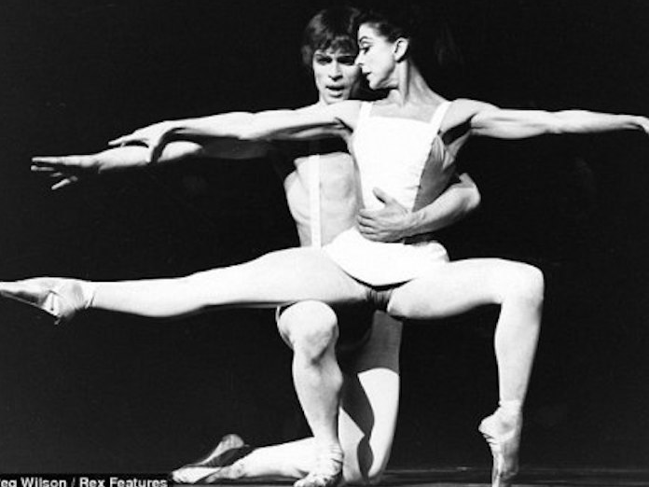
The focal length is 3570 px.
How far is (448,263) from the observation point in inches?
369

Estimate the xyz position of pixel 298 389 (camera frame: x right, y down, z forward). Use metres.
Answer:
(-0.07, 0.38, 9.20)

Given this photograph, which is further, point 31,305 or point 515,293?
point 31,305

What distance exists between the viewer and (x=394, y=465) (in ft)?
34.7

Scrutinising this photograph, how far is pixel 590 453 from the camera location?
10480mm

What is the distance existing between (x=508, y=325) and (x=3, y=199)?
2.19m

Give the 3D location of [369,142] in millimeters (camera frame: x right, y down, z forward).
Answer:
(120, -269, 9499)

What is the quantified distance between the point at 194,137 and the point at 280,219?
3.57 feet

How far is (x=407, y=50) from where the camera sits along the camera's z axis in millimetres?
9718

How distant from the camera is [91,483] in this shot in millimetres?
9832

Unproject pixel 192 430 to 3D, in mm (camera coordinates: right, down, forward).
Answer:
(-389, 551, 10518)

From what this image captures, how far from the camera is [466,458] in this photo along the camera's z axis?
10545mm

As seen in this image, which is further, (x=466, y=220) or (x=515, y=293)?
(x=466, y=220)

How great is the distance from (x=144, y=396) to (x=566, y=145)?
146cm

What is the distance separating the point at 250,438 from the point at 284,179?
3.01 ft

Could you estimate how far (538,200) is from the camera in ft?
34.5

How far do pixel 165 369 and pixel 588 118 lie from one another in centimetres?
185

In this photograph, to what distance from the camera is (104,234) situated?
1057 cm

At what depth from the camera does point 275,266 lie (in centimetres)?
940

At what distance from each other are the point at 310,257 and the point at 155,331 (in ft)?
4.45
